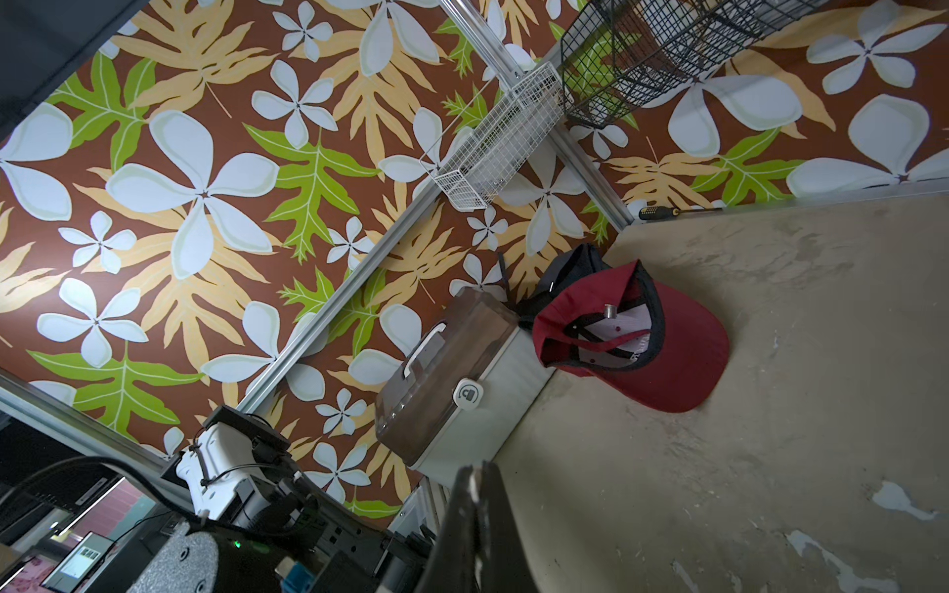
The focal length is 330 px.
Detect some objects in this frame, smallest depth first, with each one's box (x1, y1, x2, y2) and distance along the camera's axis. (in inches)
red baseball cap: [533, 260, 730, 413], 18.5 in
white wire basket: [430, 63, 563, 212], 23.0 in
plastic storage box: [376, 288, 554, 488], 23.3 in
screwdriver: [639, 206, 722, 221], 30.0 in

